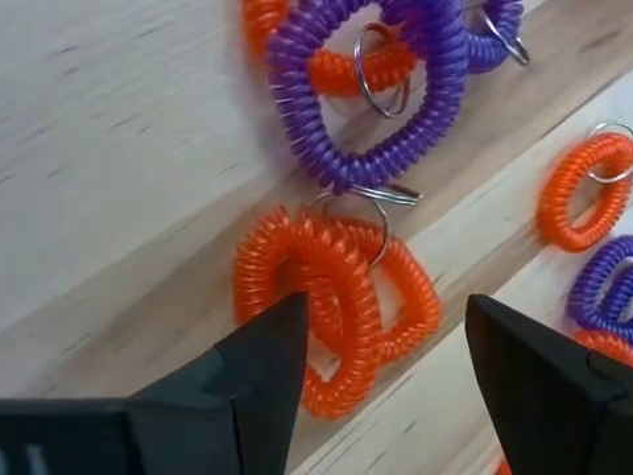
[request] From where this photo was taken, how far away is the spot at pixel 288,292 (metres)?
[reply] Approx. 0.112 m.
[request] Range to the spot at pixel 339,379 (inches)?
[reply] Approx. 4.7 in.
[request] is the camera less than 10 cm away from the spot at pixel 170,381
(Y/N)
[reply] Y.
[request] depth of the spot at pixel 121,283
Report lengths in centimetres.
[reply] Approx. 9.5 cm.
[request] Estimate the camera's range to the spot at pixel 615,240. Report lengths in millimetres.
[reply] Approx. 180 mm.
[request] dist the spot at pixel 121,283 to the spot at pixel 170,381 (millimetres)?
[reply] Approx. 40 mm.
